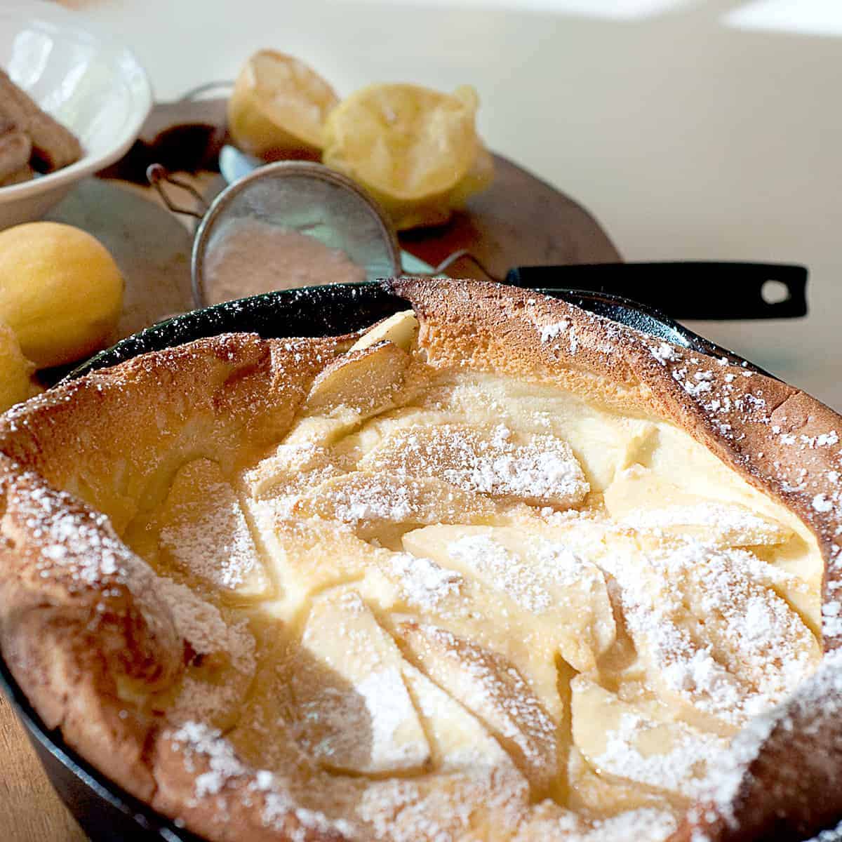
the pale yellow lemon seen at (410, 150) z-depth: 23.7 in
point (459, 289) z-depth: 17.2 in
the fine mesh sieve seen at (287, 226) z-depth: 22.3 in
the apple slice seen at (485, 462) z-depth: 16.2 in
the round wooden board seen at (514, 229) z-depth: 23.9 in
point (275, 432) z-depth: 16.4 in
